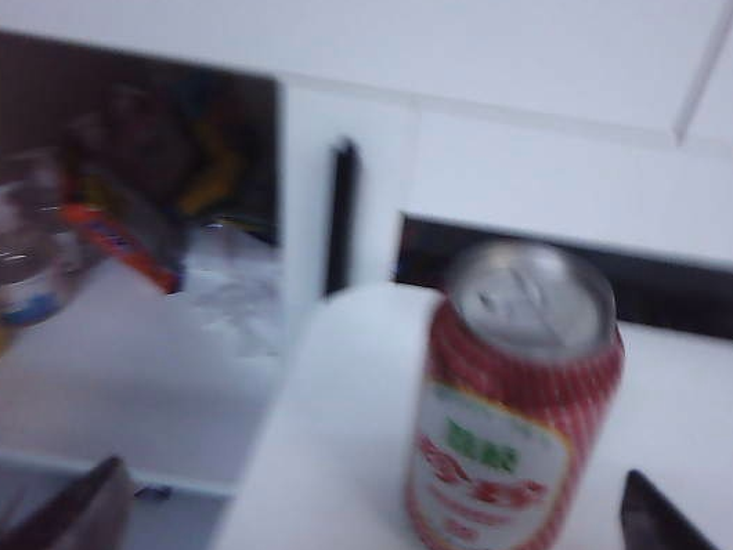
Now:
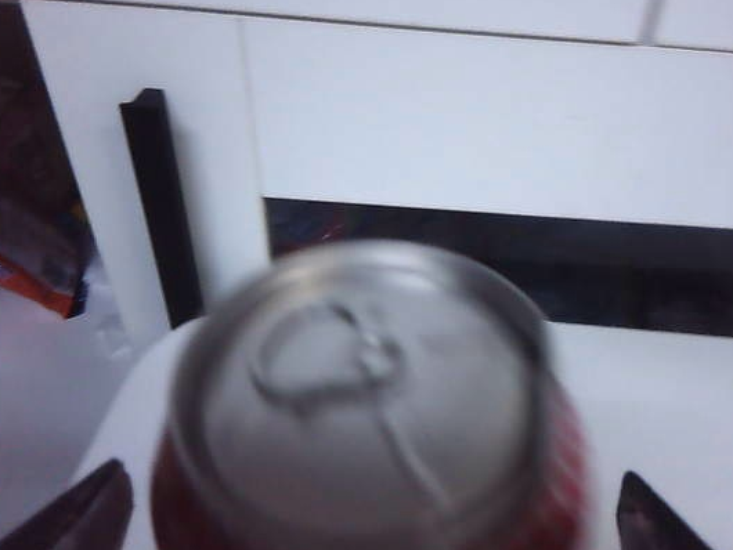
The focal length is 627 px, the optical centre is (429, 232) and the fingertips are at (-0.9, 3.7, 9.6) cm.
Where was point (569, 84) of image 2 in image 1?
[621, 159]
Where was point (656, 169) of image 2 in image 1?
[672, 218]
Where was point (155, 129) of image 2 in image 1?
[348, 164]
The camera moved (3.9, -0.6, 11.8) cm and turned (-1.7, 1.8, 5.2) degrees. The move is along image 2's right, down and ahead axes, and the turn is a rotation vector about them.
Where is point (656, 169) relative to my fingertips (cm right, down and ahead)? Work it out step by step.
In image 1: (672, 218)
Lens distortion: small
Corrected for the turn = (672, 218) rotated by (1.7, -1.8, -5.2) degrees = (647, 179)
Shift in y = 179 - 169 = 10 px
Pixels from centre = 179 - 232 = -53 px
Depth = (focal length * move down - pixels from centre * move ahead) / shift = (627 * (-0.6) - (-53) * 11.8) / 10 = (-376.2 - (-625.4)) / 10 = 249.2 / 10 = 24.9 cm
Right of the camera = (x - centre x) * depth / focal length = (656 - 429) * 24.9 / 627 = 9.0 cm
Down from the camera = (y - centre y) * depth / focal length = (169 - 232) * 24.9 / 627 = -2.5 cm
From the fingertips = (right, down, depth) - fingertips = (9.0, -2.5, 24.9) - (-0.9, 3.7, 9.6) = (9.9, -6.2, 15.3) cm
Between the fingers? no
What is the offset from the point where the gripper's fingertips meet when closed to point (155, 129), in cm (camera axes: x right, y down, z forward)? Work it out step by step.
In image 1: (348, 164)
Lens distortion: small
Corrected for the turn = (348, 164) rotated by (1.7, -1.8, -5.2) degrees = (321, 153)
Shift in x = 321 - 155 = 166 px
Pixels from centre = 321 - 429 = -108 px
Depth = (focal length * move right - pixels from centre * move ahead) / shift = (627 * 3.9 - (-108) * 11.8) / 166 = (2445.3 - (-1274.4)) / 166 = 3719.7 / 166 = 22.4 cm
Right of the camera = (x - centre x) * depth / focal length = (155 - 429) * 22.4 / 627 = -9.8 cm
Down from the camera = (y - centre y) * depth / focal length = (129 - 232) * 22.4 / 627 = -3.7 cm
From the fingertips = (right, down, depth) - fingertips = (-9.8, -3.7, 22.4) - (-0.9, 3.7, 9.6) = (-8.9, -7.4, 12.8) cm
Between the fingers? no
